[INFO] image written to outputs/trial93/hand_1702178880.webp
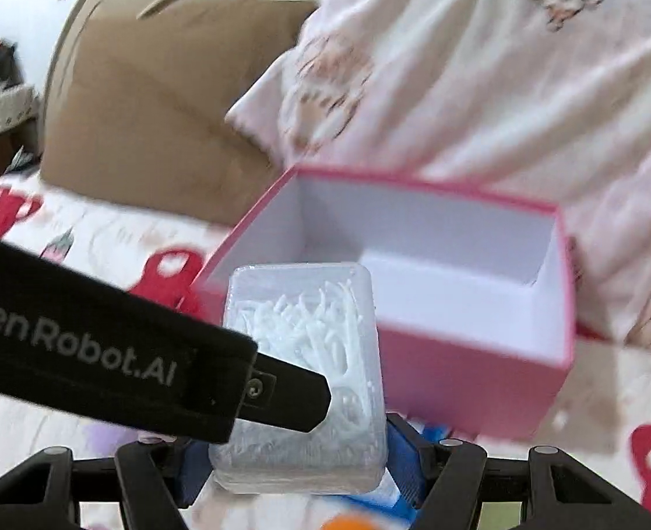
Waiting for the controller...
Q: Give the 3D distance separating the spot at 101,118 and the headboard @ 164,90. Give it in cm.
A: 15
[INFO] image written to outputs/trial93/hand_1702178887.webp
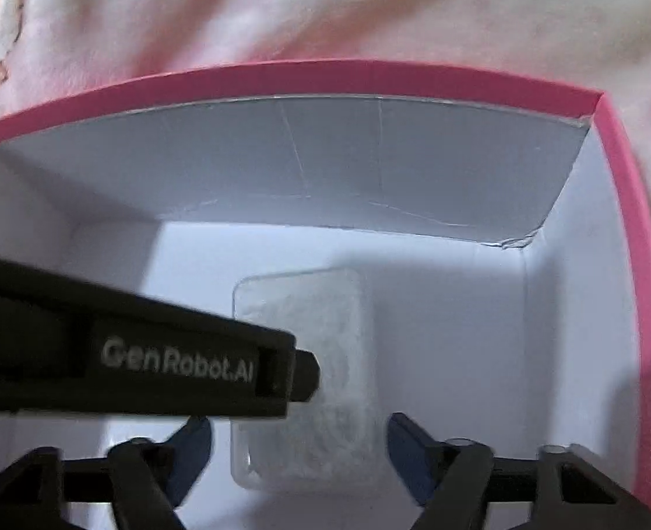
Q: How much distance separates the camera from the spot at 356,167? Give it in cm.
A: 17
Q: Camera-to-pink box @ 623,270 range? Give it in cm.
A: 10
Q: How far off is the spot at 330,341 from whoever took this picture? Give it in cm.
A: 15
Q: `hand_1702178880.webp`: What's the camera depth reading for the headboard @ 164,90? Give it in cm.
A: 57
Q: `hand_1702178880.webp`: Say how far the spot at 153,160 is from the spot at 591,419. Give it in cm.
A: 63
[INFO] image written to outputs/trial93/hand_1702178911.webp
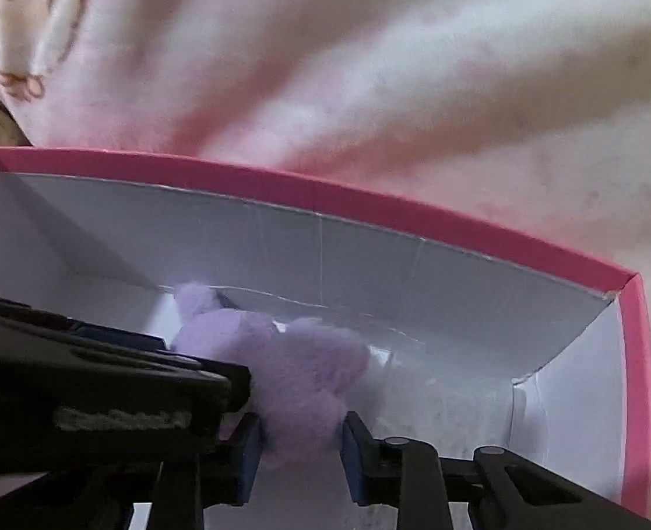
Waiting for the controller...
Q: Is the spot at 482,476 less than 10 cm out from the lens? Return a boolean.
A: true
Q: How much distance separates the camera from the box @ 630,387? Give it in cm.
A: 10
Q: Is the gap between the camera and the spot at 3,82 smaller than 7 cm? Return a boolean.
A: false
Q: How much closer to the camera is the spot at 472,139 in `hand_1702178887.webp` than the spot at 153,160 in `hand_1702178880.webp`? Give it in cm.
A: 44
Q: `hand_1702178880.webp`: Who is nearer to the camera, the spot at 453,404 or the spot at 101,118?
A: spot at 453,404
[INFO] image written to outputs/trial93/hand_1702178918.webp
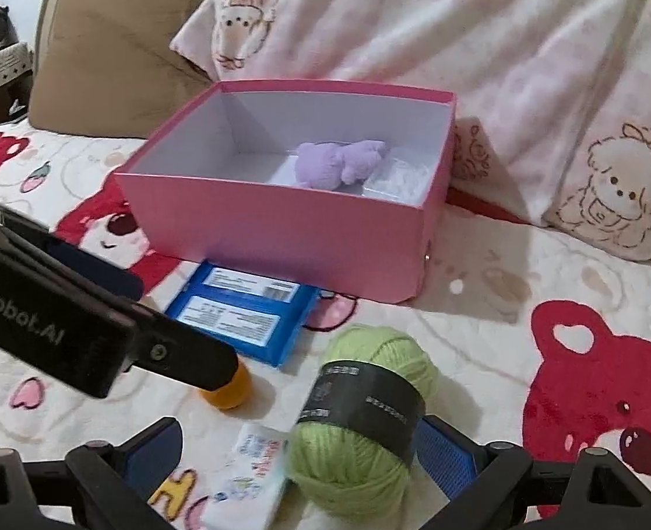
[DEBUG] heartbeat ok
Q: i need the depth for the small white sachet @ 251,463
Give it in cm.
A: 25
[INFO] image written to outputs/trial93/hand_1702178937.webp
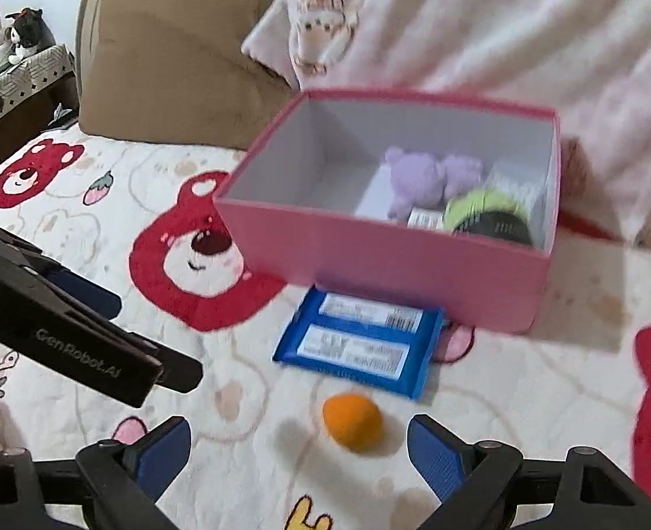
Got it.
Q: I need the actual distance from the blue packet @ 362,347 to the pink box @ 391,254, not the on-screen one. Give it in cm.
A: 8
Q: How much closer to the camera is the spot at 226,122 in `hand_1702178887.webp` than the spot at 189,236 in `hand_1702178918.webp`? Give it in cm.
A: 24
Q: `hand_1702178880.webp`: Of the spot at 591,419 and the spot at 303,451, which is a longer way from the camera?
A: spot at 591,419
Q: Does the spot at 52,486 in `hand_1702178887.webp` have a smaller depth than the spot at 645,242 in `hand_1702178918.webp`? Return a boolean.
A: true
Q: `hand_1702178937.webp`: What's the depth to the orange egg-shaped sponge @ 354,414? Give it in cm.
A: 28
